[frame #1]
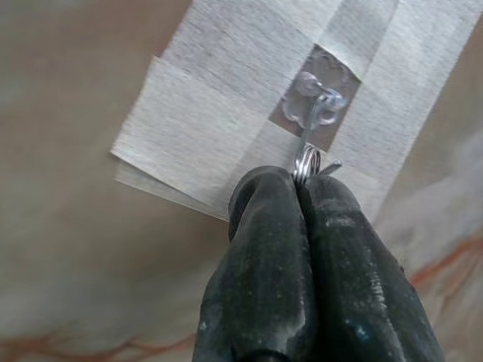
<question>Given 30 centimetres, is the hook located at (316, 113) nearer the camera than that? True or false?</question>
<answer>true</answer>
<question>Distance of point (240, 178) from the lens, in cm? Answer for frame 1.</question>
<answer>12.2</answer>
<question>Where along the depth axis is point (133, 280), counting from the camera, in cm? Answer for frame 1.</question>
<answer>12.4</answer>
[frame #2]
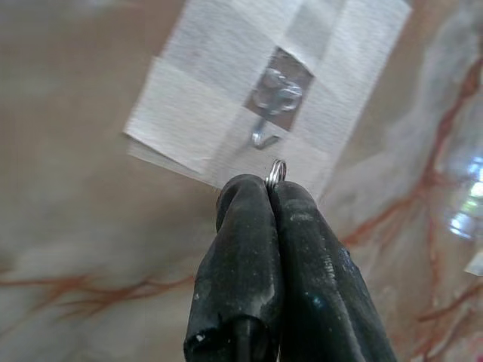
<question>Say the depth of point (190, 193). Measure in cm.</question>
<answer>12.5</answer>
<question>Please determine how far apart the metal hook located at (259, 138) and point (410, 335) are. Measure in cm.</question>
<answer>25.4</answer>
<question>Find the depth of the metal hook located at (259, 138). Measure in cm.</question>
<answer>12.8</answer>
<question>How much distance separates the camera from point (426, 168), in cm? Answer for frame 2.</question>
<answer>18.5</answer>
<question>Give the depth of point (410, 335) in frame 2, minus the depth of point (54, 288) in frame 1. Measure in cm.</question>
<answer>14.8</answer>
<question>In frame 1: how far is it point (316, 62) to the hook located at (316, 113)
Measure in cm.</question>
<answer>1.6</answer>
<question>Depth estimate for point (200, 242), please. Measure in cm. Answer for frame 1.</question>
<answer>12.7</answer>
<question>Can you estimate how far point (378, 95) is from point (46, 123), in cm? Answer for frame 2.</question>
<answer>14.0</answer>
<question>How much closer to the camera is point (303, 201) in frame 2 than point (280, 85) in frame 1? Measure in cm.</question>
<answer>3.5</answer>
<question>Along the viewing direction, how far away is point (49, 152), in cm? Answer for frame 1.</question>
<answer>9.9</answer>
